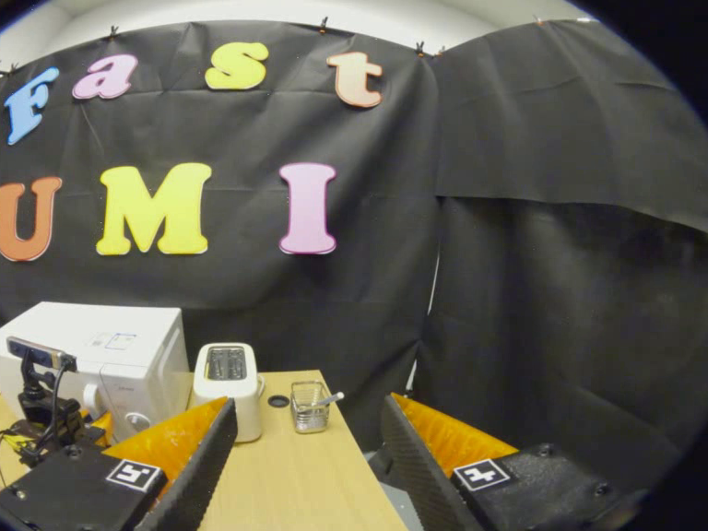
In this picture, how far from the camera is the surface at <353, 424>, in centimetres?
Around 106 centimeters.
Where along the depth axis is the surface at <234, 192>, counting from the camera, in centimetres?
Around 79 centimeters.
Report the depth value at the surface at <509, 395>. Use centimetres.
Around 62 centimeters.
Find out if the surface at <270, 320> is farther than 50 centimeters from the camera
Reply YES or NO.
YES.
What's the depth to the surface at <389, 239>, in centimetres?
Around 95 centimeters.
